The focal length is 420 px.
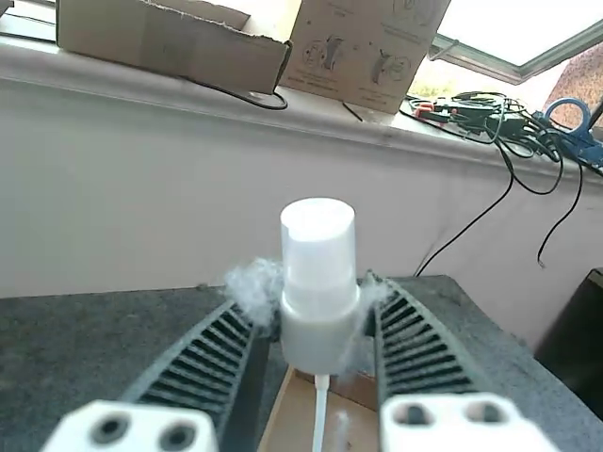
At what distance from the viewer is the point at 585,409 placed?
0.578 meters

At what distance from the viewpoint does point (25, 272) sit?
0.445 m

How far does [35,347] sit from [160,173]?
0.680ft

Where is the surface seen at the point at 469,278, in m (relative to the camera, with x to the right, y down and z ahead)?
(0.333, 0.105, 0.845)

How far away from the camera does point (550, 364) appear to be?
1155 mm

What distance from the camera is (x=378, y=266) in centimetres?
69.7

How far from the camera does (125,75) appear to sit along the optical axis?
358mm

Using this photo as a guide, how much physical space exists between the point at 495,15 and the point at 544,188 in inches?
16.84

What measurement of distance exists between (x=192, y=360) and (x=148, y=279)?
1.474ft

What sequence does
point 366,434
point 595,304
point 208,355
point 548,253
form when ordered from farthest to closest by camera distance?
point 595,304, point 548,253, point 366,434, point 208,355

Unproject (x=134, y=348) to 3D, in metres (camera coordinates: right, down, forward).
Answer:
(-0.174, 0.129, 0.445)

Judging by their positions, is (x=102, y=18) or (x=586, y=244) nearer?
(x=102, y=18)

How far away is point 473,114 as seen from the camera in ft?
2.117

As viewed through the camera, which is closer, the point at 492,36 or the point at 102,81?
the point at 102,81

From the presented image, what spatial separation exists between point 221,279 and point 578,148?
0.615 metres

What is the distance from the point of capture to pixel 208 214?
50.3cm

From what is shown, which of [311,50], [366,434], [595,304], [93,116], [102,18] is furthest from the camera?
[595,304]

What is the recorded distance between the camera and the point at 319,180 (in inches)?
21.62

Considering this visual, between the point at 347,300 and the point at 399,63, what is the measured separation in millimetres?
512

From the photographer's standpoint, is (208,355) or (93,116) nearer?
(208,355)

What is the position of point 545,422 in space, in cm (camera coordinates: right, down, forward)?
(30.7, 24.7, 53.3)

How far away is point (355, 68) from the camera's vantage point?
21.11 inches

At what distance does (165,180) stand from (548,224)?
30.23 inches
